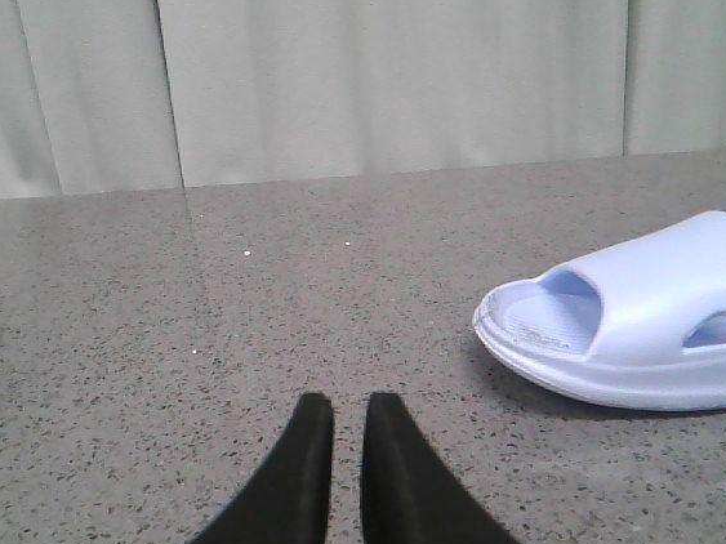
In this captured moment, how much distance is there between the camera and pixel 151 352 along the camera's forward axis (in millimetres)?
335

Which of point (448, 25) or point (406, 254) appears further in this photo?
point (448, 25)

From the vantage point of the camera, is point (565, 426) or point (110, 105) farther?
point (110, 105)

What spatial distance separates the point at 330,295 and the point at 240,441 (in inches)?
5.34

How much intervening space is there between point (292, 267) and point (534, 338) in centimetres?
19.3

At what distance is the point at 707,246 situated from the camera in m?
0.279

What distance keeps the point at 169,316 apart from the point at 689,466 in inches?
10.69

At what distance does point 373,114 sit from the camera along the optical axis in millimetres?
624

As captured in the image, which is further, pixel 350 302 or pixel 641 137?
pixel 641 137

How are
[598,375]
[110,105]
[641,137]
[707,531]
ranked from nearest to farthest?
1. [707,531]
2. [598,375]
3. [110,105]
4. [641,137]

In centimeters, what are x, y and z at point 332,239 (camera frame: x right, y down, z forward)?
(-2.3, -2.5, 47.2)

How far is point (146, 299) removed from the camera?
1.298 ft

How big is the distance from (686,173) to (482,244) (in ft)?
0.796

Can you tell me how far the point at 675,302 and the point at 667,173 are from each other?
0.357 meters

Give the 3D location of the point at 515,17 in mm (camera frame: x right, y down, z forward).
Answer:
(140, -234, 587)

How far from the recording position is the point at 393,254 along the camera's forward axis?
438 millimetres

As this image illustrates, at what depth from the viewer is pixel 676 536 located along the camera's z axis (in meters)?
0.207

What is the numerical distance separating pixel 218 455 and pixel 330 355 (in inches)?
3.28

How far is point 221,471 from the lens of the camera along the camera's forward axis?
0.813 ft

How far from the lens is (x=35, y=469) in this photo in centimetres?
25.5

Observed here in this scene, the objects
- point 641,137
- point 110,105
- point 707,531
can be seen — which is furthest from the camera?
point 641,137

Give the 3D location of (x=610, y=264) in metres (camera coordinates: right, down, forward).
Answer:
(0.111, -0.003, 0.290)

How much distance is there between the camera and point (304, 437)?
0.094m
